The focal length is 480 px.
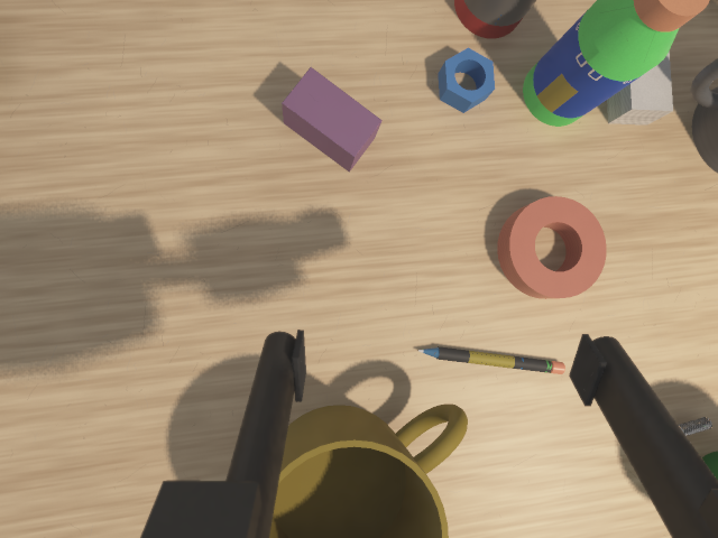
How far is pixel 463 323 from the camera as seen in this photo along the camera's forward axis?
31.1 cm

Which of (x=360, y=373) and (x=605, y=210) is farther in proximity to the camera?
(x=605, y=210)

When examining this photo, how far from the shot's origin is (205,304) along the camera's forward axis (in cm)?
29.3

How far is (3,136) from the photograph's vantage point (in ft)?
0.941

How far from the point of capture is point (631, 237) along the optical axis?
330 mm

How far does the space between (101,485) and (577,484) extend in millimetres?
294

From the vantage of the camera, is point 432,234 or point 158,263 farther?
point 432,234

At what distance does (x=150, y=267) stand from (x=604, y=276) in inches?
11.66

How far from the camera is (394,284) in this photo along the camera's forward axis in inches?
12.12

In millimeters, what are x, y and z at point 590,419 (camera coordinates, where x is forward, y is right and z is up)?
(316, 153, -100)

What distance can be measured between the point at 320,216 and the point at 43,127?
0.577ft

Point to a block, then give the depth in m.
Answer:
(330, 119), 0.279 m

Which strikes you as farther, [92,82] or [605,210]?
[605,210]

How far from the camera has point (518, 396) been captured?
311 millimetres

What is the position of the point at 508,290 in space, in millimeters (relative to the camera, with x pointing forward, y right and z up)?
(317, 99, -15)

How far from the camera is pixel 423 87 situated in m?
0.321

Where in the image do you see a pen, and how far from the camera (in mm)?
(495, 360), 303 mm

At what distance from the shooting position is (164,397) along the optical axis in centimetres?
28.5

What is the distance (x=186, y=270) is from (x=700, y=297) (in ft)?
1.139

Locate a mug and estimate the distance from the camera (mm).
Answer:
(361, 475), 291 mm

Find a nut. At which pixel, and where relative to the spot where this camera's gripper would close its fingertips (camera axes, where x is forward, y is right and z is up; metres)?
(471,68), offset (0.148, 0.046, 0.164)

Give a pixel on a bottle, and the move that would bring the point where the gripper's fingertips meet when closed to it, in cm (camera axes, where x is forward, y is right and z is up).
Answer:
(604, 55), offset (8.2, 10.1, 14.3)
